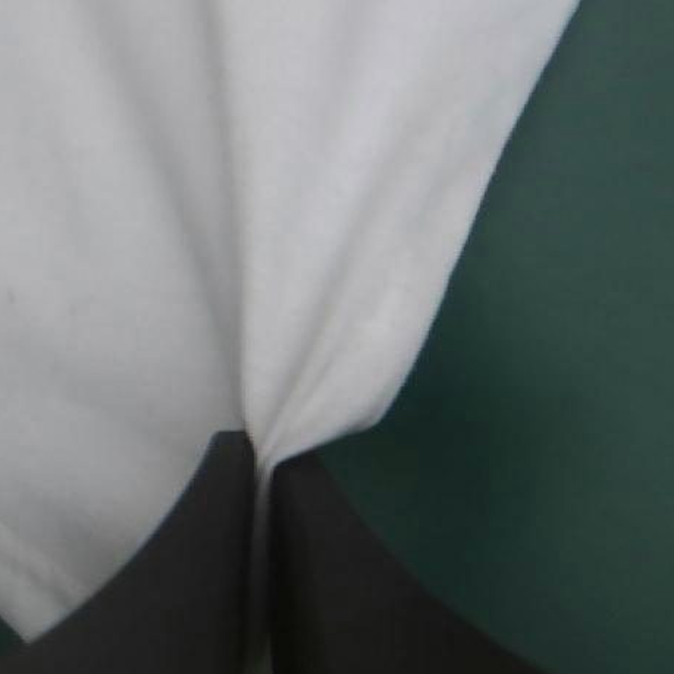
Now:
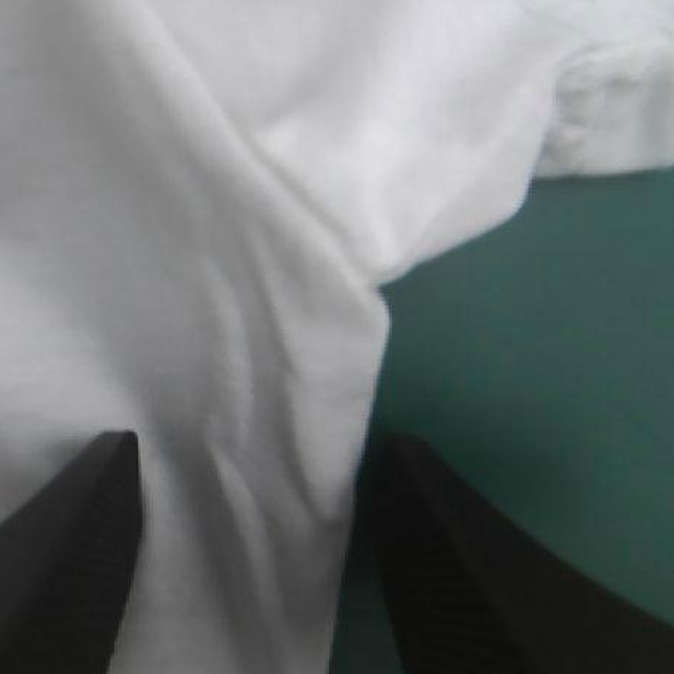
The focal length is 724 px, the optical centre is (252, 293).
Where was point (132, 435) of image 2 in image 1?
on the gripper
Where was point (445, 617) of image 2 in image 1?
on the gripper
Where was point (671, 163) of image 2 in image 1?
out of view
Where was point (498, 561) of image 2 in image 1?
on the gripper
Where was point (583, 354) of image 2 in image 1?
out of view
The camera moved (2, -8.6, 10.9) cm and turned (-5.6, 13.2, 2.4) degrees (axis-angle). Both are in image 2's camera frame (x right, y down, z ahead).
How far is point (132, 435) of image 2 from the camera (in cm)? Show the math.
In image 1: it moves with the camera, so can't triangulate
Depth ≈ 11.6 cm
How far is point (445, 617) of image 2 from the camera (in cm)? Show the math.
In image 1: it moves with the camera, so can't triangulate
Depth ≈ 8.8 cm
